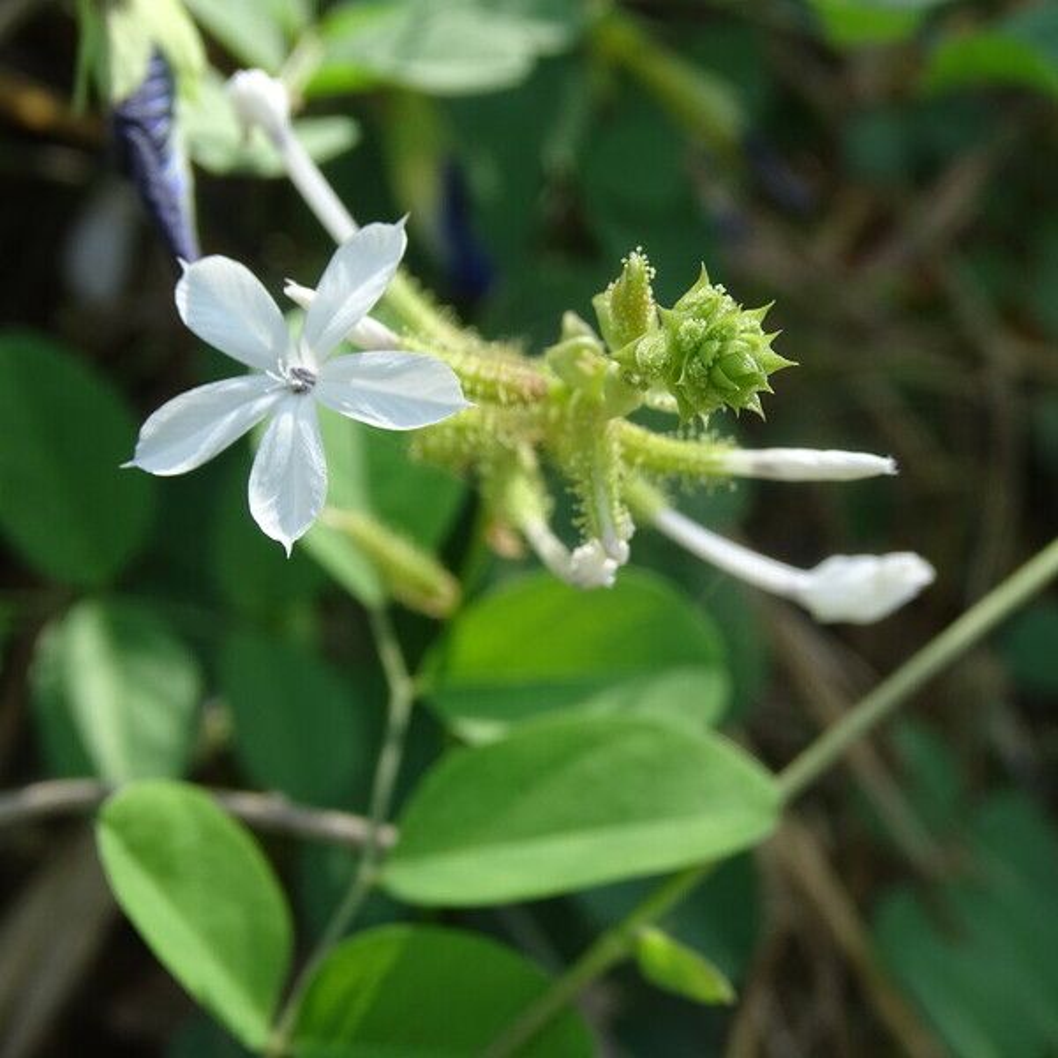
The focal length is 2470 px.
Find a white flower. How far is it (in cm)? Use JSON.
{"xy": [291, 379], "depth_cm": 14.4}
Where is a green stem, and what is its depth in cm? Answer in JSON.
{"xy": [372, 820], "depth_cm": 17.7}
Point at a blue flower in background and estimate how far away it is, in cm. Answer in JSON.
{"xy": [157, 157], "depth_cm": 16.8}
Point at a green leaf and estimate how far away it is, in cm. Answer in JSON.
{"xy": [577, 812], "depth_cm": 17.1}
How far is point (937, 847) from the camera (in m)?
0.236
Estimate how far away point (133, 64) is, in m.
0.169
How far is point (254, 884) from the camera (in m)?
0.169
